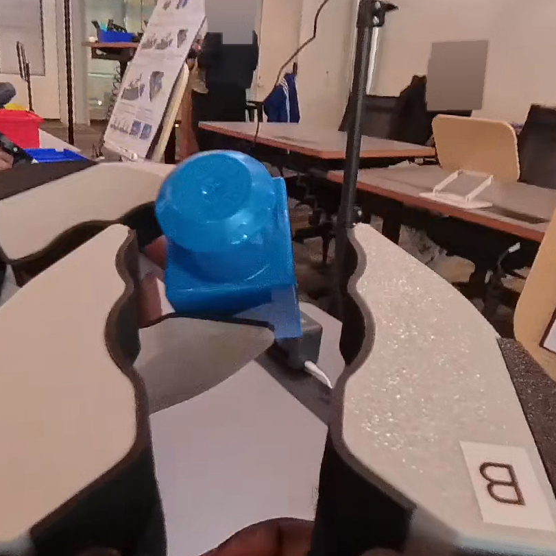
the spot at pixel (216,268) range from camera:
5 inches.
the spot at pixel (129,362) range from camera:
4 inches.
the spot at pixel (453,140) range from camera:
82 inches.
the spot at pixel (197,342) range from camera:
5 inches.
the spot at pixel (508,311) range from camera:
112 inches.
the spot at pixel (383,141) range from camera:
121 inches.
